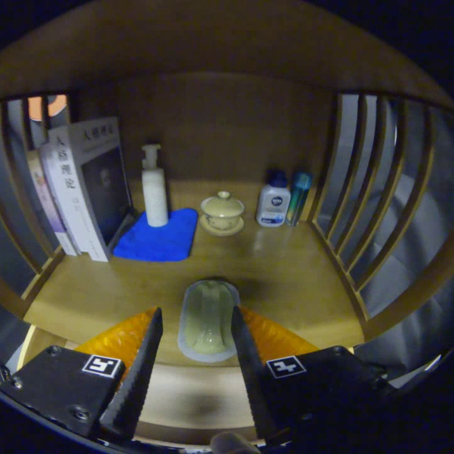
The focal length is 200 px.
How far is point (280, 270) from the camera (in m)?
0.324
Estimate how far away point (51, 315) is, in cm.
22.3
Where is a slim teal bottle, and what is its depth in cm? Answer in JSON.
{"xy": [301, 183], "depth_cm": 36.5}
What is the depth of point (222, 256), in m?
0.355
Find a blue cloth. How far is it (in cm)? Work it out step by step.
Position in the image: (149, 243)
Opposite edges: (123, 234), (193, 234)
Apparent size = 193 - 123 = 70 px
Real size ≈ 13.3 cm
Distance = focal length * real size / apparent size = 200 * 13.3 / 70 = 38.0 cm
